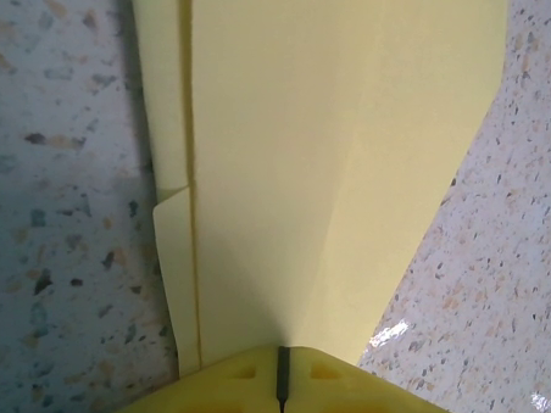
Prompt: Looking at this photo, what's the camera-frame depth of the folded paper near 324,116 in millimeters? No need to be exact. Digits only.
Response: 85

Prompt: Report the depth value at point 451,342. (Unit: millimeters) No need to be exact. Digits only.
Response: 137

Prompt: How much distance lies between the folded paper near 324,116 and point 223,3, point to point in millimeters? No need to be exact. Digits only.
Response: 27

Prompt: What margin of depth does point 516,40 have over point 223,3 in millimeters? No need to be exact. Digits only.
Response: 51

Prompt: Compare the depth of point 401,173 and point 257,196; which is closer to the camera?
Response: point 257,196

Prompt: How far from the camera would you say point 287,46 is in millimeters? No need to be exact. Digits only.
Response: 76

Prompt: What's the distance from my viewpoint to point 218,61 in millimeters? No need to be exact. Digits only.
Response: 70

